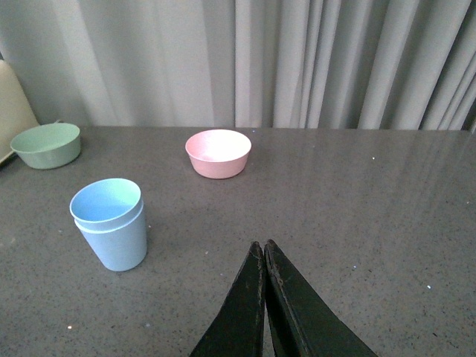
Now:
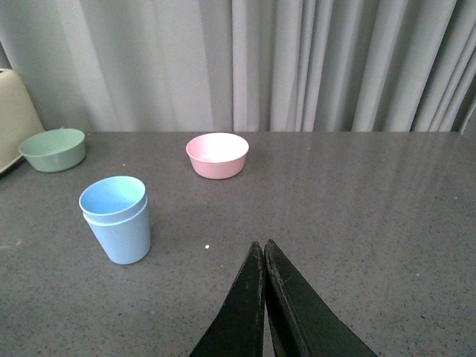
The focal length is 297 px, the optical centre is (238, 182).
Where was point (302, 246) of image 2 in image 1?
[306, 253]
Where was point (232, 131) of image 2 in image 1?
[234, 127]
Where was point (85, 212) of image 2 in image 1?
[76, 219]
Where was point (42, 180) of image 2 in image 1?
[35, 177]
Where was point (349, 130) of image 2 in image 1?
[356, 127]
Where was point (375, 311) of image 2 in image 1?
[384, 326]
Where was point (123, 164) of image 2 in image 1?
[120, 161]
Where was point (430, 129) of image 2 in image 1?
[440, 127]
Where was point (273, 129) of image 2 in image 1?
[276, 126]
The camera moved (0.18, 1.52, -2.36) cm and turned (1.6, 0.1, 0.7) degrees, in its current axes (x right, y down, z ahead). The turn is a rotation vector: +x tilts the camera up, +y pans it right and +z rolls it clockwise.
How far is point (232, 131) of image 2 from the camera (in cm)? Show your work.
In image 1: (234, 127)
Lens distortion: small
Without the rotation = (234, 127) rotated by (-1.6, -0.1, -0.7) degrees = (233, 136)
Shift in y = 136 - 131 = 5 px, too small to triangulate
Depth by eye ≈ 75.4 cm
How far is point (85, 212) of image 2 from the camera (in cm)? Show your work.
In image 1: (76, 219)
Lens distortion: small
Without the rotation = (76, 219) rotated by (-1.6, -0.1, -0.7) degrees = (75, 229)
Shift in y = 229 - 212 = 17 px
Pixels from centre = 229 - 182 = 47 px
Depth = (focal length × move down - pixels from centre × move ahead) / shift = (297 × 1.52 - 47 × (-2.36)) / 17 = (451.44 - (-110.92)) / 17 = 562.36 / 17 = 33.1 cm
